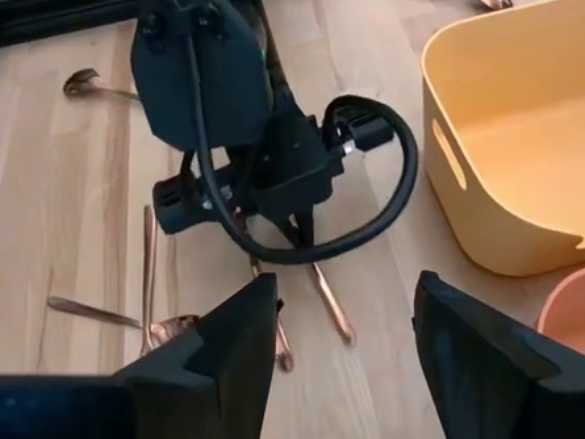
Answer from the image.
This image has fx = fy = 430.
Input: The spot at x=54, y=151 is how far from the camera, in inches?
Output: approx. 18.7in
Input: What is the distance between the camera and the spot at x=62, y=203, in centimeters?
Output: approx. 43.8cm
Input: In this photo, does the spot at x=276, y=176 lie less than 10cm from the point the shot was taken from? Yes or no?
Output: no
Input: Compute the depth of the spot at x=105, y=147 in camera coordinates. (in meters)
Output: approx. 0.466m
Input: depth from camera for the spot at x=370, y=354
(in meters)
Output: approx. 0.325m
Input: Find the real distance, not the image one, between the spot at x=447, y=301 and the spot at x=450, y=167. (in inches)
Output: approx. 9.9in
